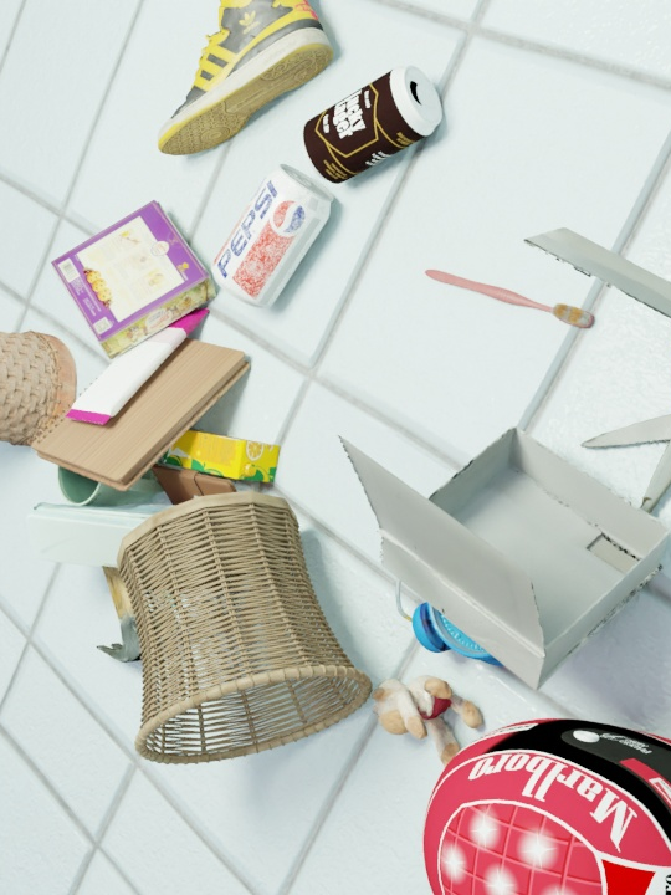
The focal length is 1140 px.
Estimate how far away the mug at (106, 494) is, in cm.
130.9
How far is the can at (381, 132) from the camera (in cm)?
112.2
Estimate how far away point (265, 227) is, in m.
1.156
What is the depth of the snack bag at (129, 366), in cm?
128.3
